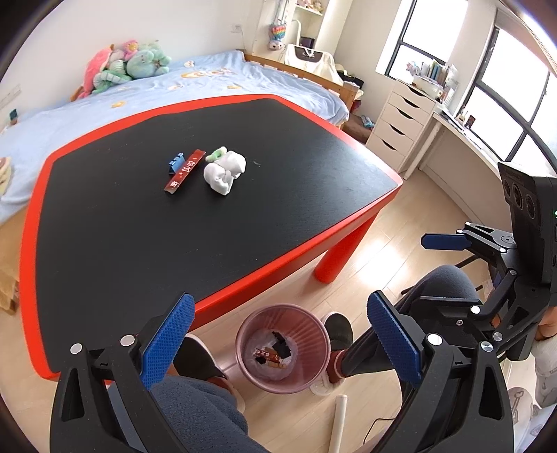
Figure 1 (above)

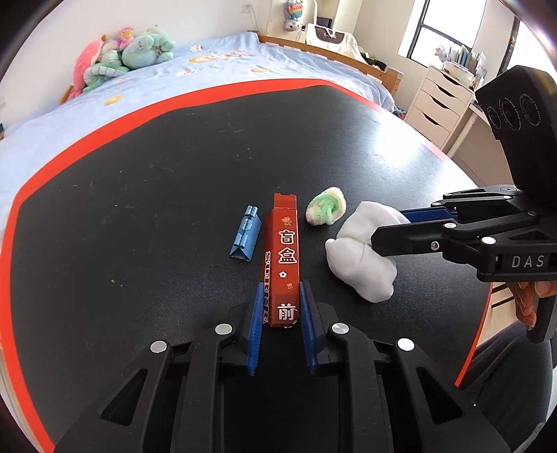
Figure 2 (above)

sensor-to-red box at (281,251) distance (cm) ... 13.3
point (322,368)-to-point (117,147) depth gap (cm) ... 12.8
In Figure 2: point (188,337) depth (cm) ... 10.9
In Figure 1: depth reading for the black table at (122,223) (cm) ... 21.4
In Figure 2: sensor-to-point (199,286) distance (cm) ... 12.8
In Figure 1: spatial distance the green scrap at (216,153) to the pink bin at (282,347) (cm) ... 54.2
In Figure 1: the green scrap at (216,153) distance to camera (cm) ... 30.2
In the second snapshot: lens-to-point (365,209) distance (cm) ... 13.5
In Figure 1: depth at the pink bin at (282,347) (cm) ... 57.7
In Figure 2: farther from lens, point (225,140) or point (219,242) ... point (225,140)
